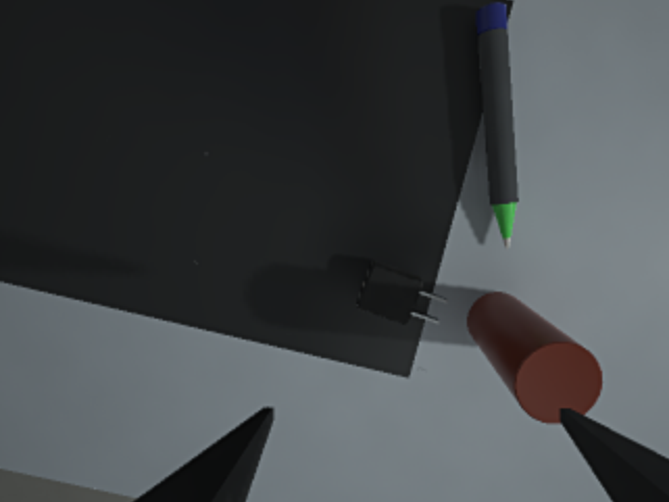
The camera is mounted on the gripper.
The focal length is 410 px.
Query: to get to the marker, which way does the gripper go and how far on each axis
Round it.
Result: 5 cm right, 11 cm up, 10 cm forward.
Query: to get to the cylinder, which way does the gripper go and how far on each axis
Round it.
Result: 5 cm right, 0 cm up, 3 cm forward.
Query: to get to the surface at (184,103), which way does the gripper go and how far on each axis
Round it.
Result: 12 cm left, 12 cm up, 11 cm forward.
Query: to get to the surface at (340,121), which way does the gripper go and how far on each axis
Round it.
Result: 3 cm left, 11 cm up, 11 cm forward.
